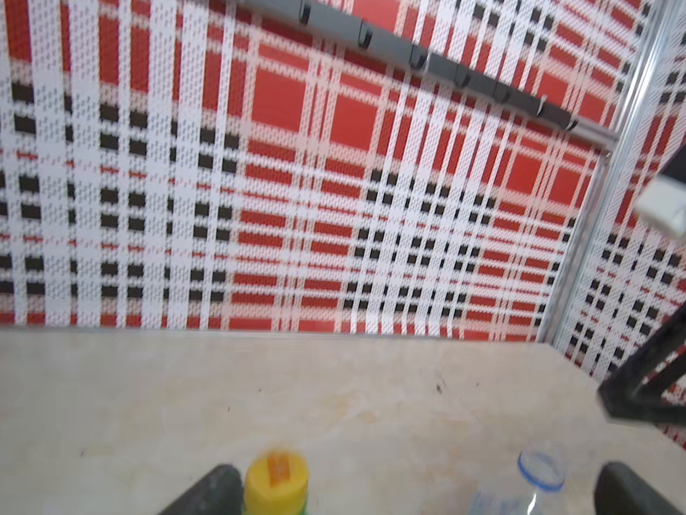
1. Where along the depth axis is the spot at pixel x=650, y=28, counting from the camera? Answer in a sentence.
It's roughly 25.3 in from the lens.
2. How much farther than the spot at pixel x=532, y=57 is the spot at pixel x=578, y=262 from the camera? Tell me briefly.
About 5.9 in further away.
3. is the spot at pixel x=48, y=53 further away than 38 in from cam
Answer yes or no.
No.
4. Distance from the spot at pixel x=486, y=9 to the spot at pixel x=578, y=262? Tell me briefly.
Best guess: 20.9 in.
